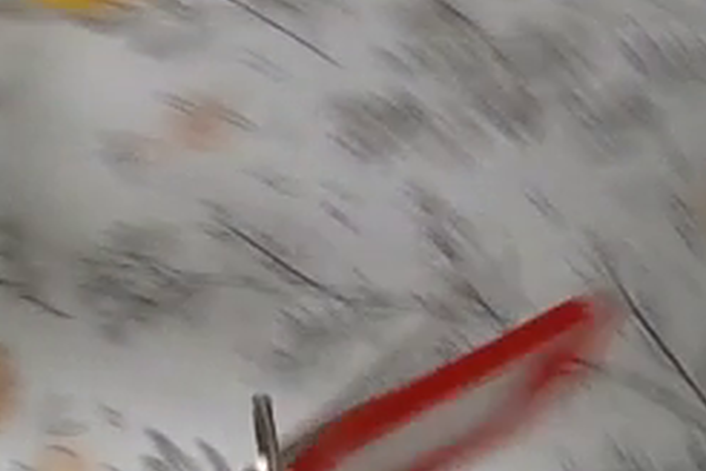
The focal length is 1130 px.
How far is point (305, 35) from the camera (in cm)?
22.0
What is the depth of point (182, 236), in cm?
22.0
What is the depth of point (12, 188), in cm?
23.4
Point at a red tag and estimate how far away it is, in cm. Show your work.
Pixel: (423, 429)
Opposite edges: (431, 371), (478, 457)
Apparent size = √((478 − 431)² + (457 − 371)²) = 98 px
Actual size ≈ 1.7 cm
Distance from the camera = focal length × actual size ÷ apparent size = 1130 × 1.7 ÷ 98 = 19.6 cm
